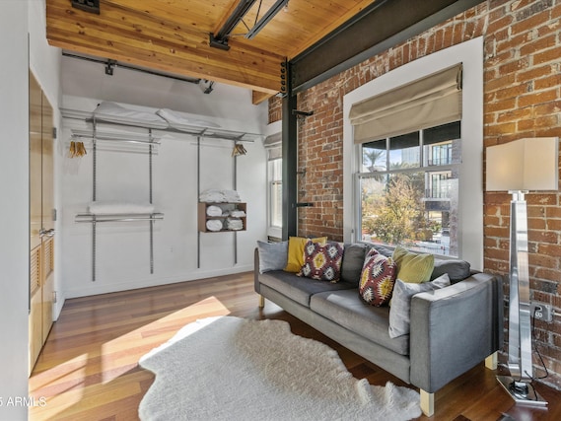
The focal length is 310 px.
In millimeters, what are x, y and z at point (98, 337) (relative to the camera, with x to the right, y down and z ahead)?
(-1667, 1165, 2857)

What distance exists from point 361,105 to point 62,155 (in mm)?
3611

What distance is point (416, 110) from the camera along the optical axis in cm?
275

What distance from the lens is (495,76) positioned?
2.18 metres

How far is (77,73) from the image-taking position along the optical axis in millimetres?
4037

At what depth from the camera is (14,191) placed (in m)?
0.98

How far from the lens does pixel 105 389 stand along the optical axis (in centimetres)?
207

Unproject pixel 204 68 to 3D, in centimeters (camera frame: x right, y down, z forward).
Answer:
(-81, -153, 332)

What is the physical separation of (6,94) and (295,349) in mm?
2354

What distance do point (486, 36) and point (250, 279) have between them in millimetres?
4033

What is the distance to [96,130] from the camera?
4.08 metres

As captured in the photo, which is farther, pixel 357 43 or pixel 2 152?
pixel 357 43

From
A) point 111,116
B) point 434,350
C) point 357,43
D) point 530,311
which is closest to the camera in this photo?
point 434,350

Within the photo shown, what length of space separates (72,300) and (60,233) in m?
0.86

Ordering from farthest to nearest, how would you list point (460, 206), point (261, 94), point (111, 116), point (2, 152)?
point (261, 94) → point (111, 116) → point (460, 206) → point (2, 152)

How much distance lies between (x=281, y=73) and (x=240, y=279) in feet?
9.97

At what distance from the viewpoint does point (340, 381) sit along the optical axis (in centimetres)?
206

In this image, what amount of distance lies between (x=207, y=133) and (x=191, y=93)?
2.32ft

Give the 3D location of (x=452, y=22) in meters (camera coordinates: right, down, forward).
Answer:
(1.41, -1.55, 2.46)

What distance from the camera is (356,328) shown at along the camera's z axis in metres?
2.10

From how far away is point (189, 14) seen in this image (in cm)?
300

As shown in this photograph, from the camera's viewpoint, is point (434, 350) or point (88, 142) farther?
point (88, 142)

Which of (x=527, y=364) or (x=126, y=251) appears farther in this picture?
(x=126, y=251)
